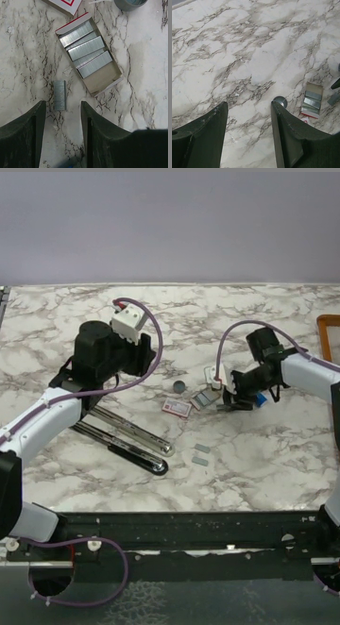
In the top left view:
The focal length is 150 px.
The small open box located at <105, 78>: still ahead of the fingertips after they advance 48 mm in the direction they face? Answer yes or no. no
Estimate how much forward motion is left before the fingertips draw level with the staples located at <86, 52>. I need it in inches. 1.6 in.
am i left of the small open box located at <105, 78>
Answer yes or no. yes
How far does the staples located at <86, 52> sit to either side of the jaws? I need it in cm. That's 2.2 cm right.
